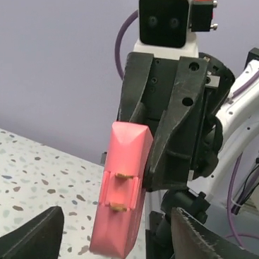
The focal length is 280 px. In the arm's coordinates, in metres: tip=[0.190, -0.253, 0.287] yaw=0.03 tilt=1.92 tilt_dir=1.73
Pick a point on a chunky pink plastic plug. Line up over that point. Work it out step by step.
Chunky pink plastic plug: pixel (121, 190)
Going straight down, the gripper lands at: (116, 212)
Offset right in the picture ≈ -0.005 m
Offset up in the picture ≈ -0.019 m (measured parallel to the ground, though from here the point appears above the landing spot)
Picture right, in the arm's axes = (cos(yaw), sin(yaw)) = (cos(0.03), sin(0.03)) = (1.000, 0.030)
Picture up, in the arm's axes = (-sin(yaw), cos(yaw)) = (-0.030, 1.000)
Move = offset right × picture right + offset up × picture up = -0.005 × (1.000, 0.030) + (-0.019) × (-0.030, 1.000) = (-0.004, -0.019) m
New position = tip + move = (0.190, -0.253) + (-0.004, -0.019) = (0.186, -0.272) m
Length of the move = √((-0.004)² + (-0.019)²) = 0.019 m
Lined up already (within 0.02 m)? 0.019 < 0.02, so yes
